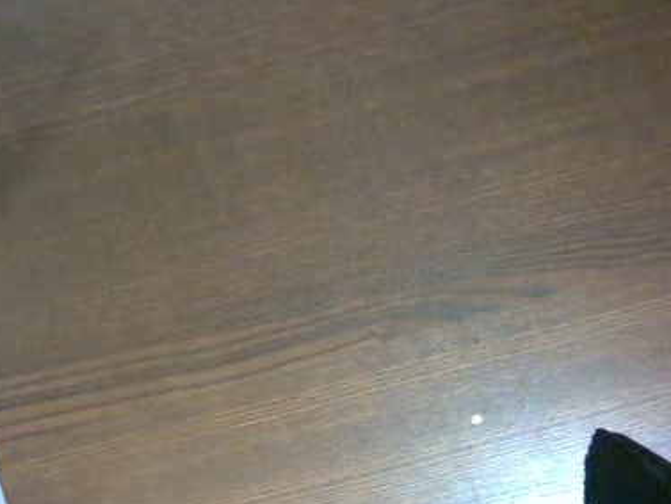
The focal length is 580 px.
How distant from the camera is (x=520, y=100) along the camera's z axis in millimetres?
367

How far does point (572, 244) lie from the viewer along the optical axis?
1.184ft

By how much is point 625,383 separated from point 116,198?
31.8 cm

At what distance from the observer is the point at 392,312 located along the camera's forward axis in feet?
1.13

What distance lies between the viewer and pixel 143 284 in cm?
33.0

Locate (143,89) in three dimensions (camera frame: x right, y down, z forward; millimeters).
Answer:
(-117, -99, 342)

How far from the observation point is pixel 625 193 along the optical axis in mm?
368

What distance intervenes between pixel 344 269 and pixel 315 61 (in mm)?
129

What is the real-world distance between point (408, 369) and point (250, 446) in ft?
0.33

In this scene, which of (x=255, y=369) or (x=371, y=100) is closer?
(x=255, y=369)

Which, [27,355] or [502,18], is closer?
[27,355]

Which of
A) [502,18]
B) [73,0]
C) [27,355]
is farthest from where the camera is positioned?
[502,18]

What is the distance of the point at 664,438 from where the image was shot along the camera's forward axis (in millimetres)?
355

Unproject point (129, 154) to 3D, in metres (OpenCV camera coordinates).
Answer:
(-0.125, -0.059, 0.337)

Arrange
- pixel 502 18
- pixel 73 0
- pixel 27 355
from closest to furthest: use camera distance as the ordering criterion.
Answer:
1. pixel 27 355
2. pixel 73 0
3. pixel 502 18

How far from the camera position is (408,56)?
1.190ft

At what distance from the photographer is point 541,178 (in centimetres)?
36.3

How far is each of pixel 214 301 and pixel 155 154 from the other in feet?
0.31

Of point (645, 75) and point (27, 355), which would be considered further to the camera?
point (645, 75)

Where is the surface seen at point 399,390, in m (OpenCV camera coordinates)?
(0.036, 0.081, 0.340)

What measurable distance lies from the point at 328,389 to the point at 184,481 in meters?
0.10

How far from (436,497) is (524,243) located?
15.7 centimetres

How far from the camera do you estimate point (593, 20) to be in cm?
37.8
